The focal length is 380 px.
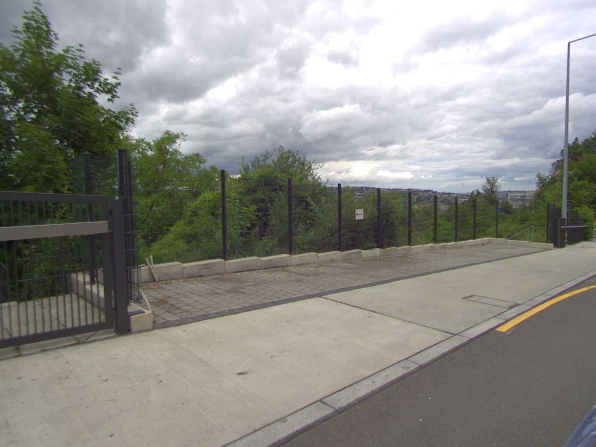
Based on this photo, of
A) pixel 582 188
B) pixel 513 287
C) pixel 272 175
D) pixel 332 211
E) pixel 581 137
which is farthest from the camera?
pixel 581 137

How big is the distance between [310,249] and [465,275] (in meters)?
4.24

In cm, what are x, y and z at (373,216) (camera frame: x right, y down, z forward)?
(263, -24, 1329)

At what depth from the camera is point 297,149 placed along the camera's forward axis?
24.9 m

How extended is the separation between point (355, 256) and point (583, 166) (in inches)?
1364

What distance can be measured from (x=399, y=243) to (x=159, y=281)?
9.58 metres

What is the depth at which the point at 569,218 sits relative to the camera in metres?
19.8

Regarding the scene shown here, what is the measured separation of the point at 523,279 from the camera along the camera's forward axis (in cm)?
882

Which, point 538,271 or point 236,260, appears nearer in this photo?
point 236,260

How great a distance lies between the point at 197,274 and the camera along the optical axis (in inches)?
317

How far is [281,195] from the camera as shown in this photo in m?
14.8

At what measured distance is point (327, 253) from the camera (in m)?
10.9

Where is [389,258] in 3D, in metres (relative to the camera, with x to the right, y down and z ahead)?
(2.86, 1.04, 11.97)

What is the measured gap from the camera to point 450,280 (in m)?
8.34

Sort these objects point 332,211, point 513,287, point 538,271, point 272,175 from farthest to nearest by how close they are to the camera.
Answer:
point 272,175 > point 332,211 > point 538,271 > point 513,287

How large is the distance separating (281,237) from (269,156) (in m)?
13.6

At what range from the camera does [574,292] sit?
7768 mm

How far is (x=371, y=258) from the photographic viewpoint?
1169 centimetres

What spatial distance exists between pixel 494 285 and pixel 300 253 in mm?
4666

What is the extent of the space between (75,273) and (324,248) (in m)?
6.58

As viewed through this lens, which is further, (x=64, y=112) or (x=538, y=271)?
(x=538, y=271)

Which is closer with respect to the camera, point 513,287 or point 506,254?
point 513,287

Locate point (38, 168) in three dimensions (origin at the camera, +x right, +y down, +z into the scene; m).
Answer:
(-5.57, -1.14, 8.22)
